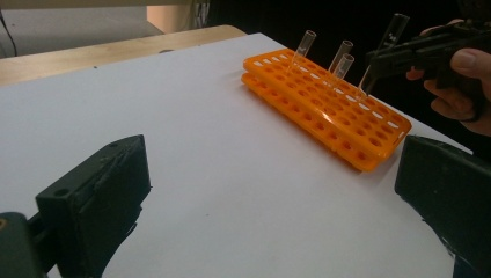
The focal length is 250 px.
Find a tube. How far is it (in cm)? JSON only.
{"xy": [388, 39], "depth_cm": 27.6}
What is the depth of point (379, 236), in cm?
26.4
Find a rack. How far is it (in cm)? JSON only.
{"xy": [324, 107], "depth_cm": 34.0}
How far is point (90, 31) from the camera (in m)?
1.763
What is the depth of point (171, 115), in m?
0.328
